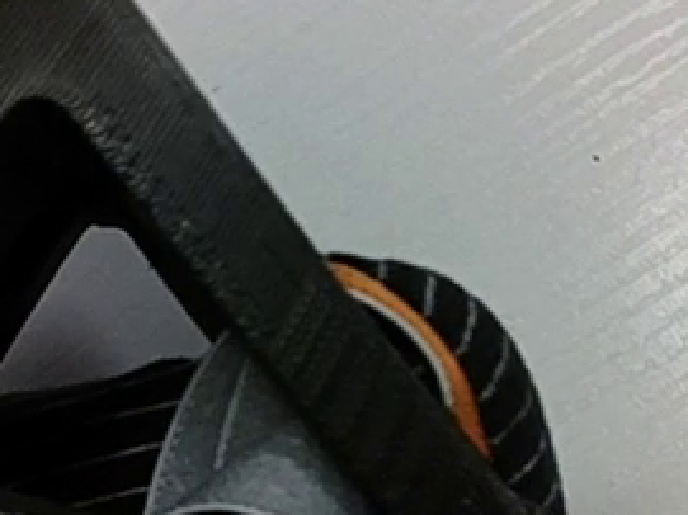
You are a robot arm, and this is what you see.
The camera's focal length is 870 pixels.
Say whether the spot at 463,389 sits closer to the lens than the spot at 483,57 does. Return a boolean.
True
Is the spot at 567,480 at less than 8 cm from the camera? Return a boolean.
False
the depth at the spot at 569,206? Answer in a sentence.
Along the camera's viewing axis, the spot at 569,206 is 11.2 cm out.
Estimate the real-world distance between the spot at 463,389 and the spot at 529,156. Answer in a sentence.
Measured point to point, the spot at 463,389 and the spot at 529,156 are 4.5 cm apart.
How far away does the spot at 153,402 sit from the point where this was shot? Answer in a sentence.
The distance between the lens and the spot at 153,402 is 11.8 cm.
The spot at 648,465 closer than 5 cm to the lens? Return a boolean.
False
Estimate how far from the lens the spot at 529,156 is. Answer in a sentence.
Measured from the camera, the spot at 529,156 is 11.6 cm away.
